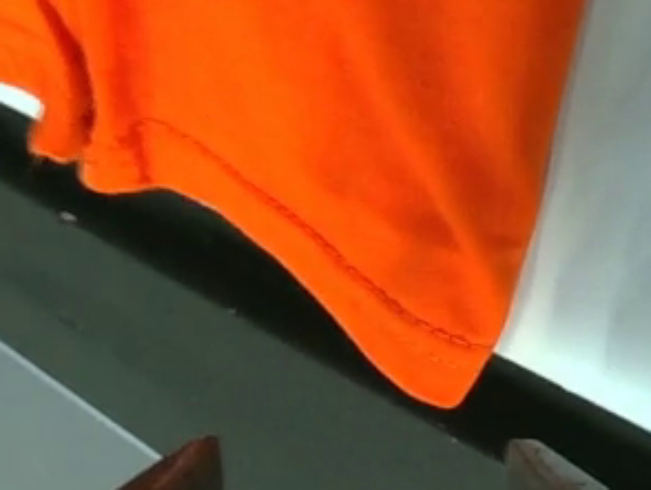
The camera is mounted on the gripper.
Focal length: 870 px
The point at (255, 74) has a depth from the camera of 0.165 m.
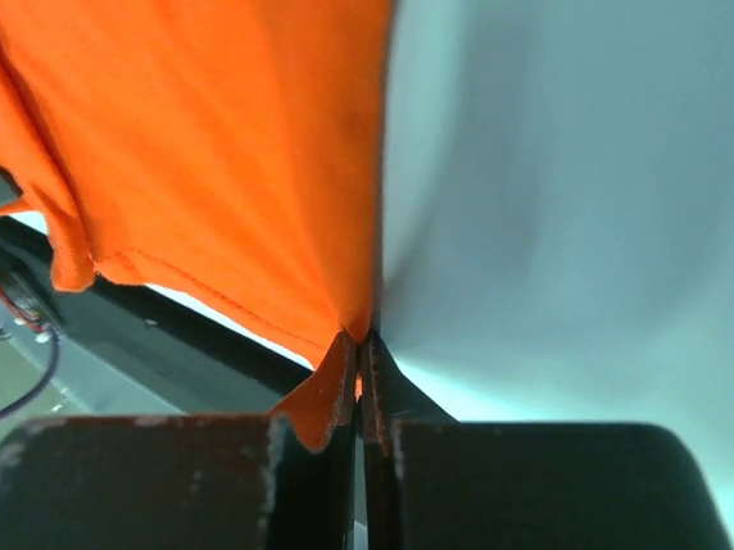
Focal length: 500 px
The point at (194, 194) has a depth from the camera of 0.154 m.
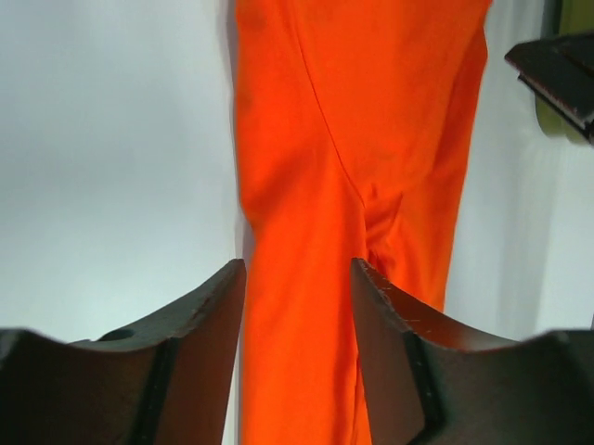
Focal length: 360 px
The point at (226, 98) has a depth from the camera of 0.203 m.
